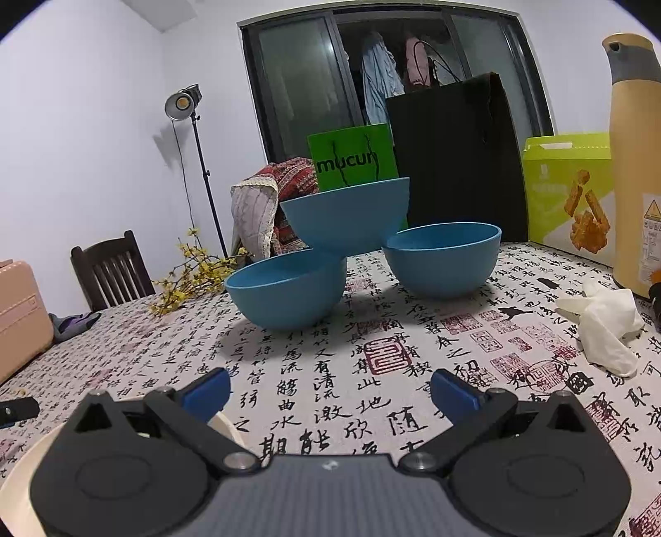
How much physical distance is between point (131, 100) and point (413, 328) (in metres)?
1.864

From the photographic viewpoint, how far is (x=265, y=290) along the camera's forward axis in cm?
29.1

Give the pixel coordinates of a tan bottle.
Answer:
(636,165)

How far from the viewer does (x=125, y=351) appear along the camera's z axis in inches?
15.79

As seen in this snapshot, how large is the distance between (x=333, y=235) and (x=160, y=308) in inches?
16.86

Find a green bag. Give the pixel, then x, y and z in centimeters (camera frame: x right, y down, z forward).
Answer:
(355, 159), at (5.0, -28.2, 58.0)

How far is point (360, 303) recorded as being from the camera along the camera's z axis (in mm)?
391

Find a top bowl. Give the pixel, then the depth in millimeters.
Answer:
(347, 219), 285 millimeters

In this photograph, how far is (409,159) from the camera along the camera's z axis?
56.5 cm

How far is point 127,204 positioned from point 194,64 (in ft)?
4.068

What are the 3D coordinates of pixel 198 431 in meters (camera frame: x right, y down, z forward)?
(-0.031, 0.031, 0.063)

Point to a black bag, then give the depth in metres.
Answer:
(455, 157), 0.509 metres

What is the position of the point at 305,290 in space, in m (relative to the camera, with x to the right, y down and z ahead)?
(-0.025, -0.008, 0.300)

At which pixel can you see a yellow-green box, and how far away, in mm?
[566,194], 354 mm

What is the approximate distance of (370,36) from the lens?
199.1cm

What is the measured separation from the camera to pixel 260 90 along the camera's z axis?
5.650 ft

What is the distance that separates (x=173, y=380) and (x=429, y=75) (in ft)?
9.808

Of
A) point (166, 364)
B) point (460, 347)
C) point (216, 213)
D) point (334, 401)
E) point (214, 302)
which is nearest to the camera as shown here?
point (334, 401)

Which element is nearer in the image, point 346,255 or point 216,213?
point 346,255

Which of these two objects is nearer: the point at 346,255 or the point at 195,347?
the point at 346,255

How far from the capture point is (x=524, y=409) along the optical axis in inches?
2.89

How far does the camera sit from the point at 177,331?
1.442ft
